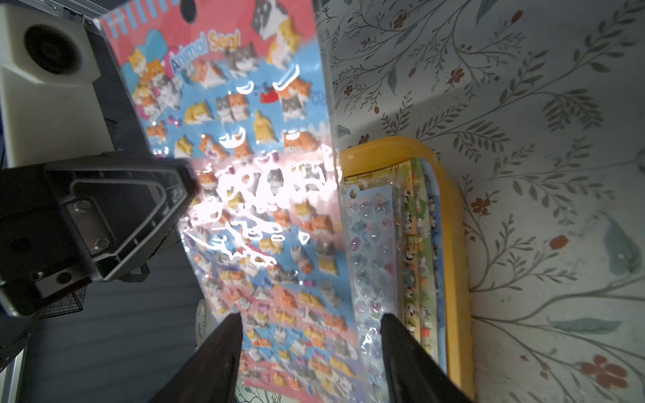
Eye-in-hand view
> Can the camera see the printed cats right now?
Yep.
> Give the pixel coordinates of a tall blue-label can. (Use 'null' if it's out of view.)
null
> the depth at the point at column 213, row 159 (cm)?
11.2
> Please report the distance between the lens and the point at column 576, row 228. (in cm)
14.2
